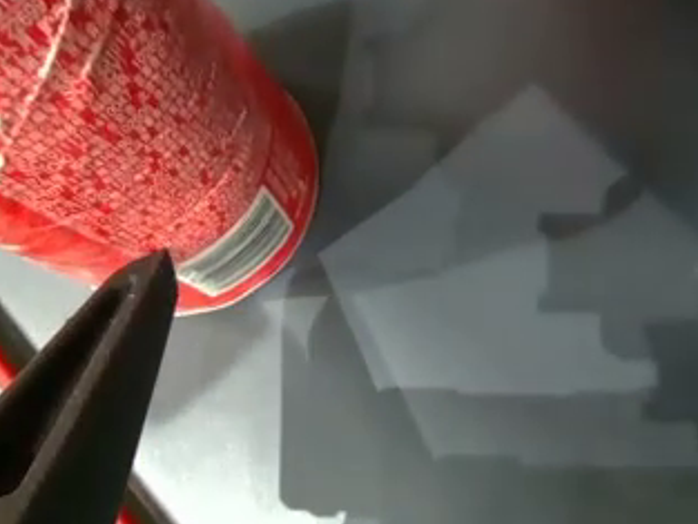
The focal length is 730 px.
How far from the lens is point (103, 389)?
0.093m

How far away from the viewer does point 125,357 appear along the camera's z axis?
0.101m

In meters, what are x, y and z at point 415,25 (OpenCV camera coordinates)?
(0.017, -0.058, 0.180)

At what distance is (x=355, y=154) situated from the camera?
0.176m

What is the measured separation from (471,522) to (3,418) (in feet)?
0.338

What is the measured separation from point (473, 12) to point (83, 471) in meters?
0.140

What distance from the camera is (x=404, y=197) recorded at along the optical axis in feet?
0.569

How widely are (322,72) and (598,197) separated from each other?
0.238 ft

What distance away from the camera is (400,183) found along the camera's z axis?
0.174 m

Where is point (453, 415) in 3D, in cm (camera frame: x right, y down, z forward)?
(2.4, 3.5, 16.1)

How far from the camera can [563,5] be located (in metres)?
0.177

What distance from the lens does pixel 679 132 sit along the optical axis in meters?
0.166

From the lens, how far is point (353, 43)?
0.593ft

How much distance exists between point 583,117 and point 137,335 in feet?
0.381

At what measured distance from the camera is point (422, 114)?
0.576 ft

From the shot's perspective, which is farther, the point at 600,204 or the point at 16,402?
the point at 600,204

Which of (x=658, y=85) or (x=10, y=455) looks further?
(x=658, y=85)

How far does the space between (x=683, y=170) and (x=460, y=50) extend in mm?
60

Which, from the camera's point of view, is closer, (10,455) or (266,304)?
(10,455)

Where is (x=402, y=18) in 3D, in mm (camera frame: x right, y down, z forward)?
(13, -59, 180)

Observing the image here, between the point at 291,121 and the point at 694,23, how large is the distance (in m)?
0.100
